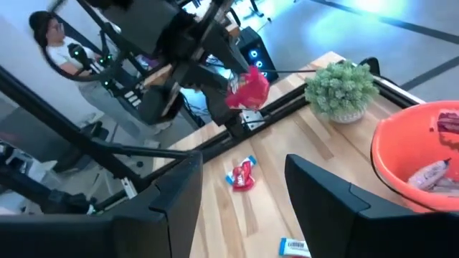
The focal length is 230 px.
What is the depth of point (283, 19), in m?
3.515
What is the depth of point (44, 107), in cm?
54.1
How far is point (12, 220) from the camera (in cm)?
3.7
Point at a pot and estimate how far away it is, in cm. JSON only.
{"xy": [348, 117], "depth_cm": 52.6}
